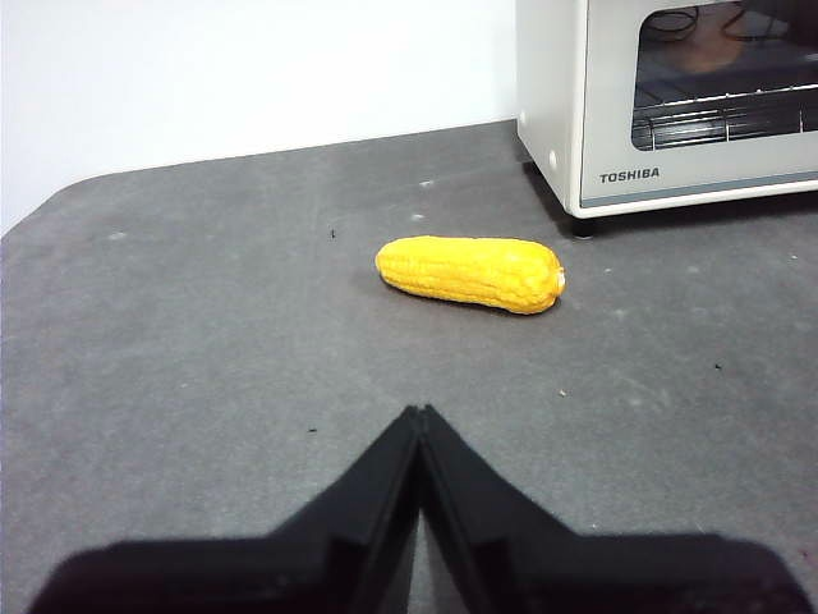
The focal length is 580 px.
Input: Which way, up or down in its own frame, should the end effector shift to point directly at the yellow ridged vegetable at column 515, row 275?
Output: down
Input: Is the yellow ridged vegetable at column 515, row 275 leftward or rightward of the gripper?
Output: right
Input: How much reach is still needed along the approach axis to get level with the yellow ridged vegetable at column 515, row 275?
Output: 233 mm
